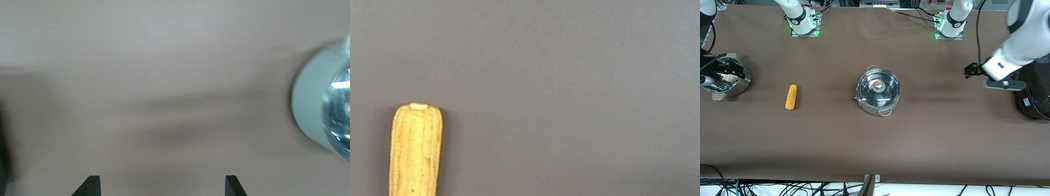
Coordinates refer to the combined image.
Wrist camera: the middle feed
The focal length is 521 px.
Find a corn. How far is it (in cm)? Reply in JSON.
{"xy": [414, 177], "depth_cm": 52.2}
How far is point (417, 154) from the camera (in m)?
0.518
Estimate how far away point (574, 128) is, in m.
0.557
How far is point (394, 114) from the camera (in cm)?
55.2
